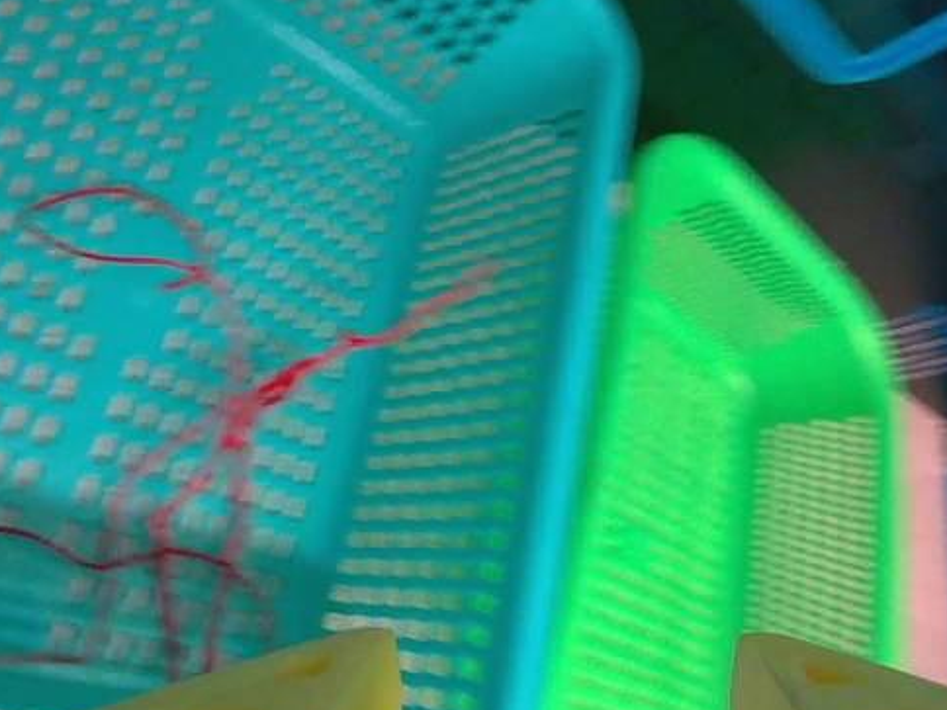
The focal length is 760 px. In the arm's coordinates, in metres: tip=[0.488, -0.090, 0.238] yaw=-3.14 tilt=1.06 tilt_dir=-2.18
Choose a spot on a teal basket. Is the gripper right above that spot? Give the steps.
Teal basket: pixel (384, 106)
Spot straight below the gripper: (80, 646)
Gap right in the picture ≈ 0.082 m
Gap up in the picture ≈ 0.246 m
Picture right, in the arm's axes = (cos(yaw), sin(yaw)) = (cos(-3.14), sin(-3.14)) = (-1.000, -0.002)
Picture up, in the arm's axes = (-sin(yaw), cos(yaw)) = (0.002, -1.000)
Move = gap right × picture right + gap up × picture up = 0.082 × (-1.000, -0.002) + 0.246 × (0.002, -1.000) = (-0.082, -0.246) m
Target = tip + move = (0.488, -0.090) + (-0.082, -0.246) = (0.406, -0.336) m
Length of the move = √((-0.082)² + (-0.246)²) = 0.259 m
Lined up (within 0.02 m)? 0.259 ≥ 0.02, so no
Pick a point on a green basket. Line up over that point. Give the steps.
Green basket: pixel (744, 499)
Spot straight below the gripper: (80, 646)
Gap right in the picture ≈ 0.370 m
Gap up in the picture ≈ 0.093 m
Picture right, in the arm's axes = (cos(yaw), sin(yaw)) = (cos(-3.14), sin(-3.14)) = (-1.000, -0.002)
Picture up, in the arm's axes = (-sin(yaw), cos(yaw)) = (0.002, -1.000)
Move = gap right × picture right + gap up × picture up = 0.370 × (-1.000, -0.002) + 0.093 × (0.002, -1.000) = (-0.370, -0.094) m
Target = tip + move = (0.488, -0.090) + (-0.370, -0.094) = (0.118, -0.184) m
Length of the move = √((-0.370)² + (-0.094)²) = 0.382 m
Lined up before moving (within 0.02 m)? 0.382 ≥ 0.02, so no
